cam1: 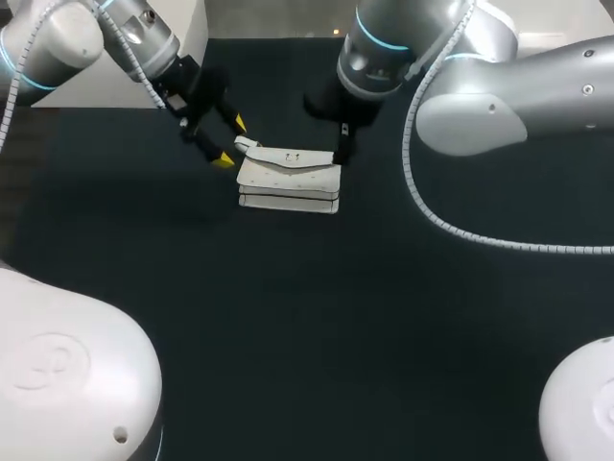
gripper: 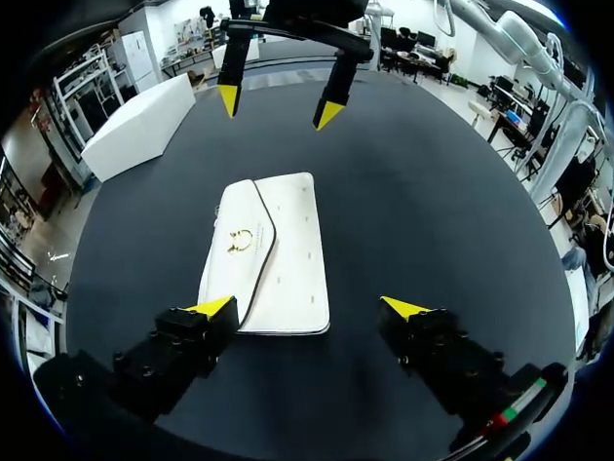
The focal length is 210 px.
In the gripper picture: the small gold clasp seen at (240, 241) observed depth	9 in
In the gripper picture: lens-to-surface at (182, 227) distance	12 in
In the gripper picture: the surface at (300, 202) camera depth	10 in
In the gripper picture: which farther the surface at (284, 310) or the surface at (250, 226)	the surface at (250, 226)
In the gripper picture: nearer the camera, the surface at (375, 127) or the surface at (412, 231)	the surface at (412, 231)
